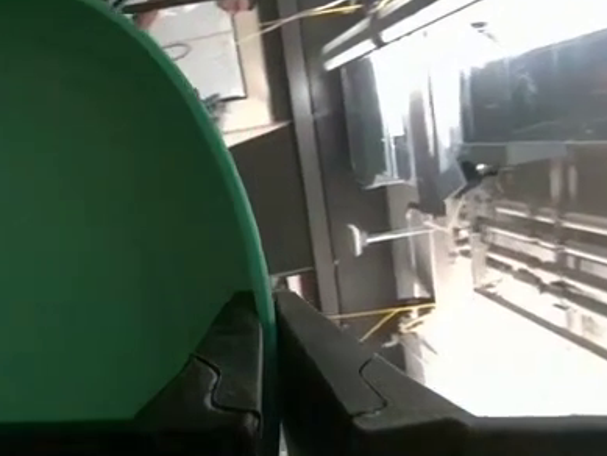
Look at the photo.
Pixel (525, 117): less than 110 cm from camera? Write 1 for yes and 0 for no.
0
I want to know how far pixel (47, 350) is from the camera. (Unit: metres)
0.140 m
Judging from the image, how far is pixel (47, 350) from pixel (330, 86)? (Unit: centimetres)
390.0 cm
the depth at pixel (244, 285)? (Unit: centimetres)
11.7 cm
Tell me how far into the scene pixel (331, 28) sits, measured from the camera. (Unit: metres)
3.772 m
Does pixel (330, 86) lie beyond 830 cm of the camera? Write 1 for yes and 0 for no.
0
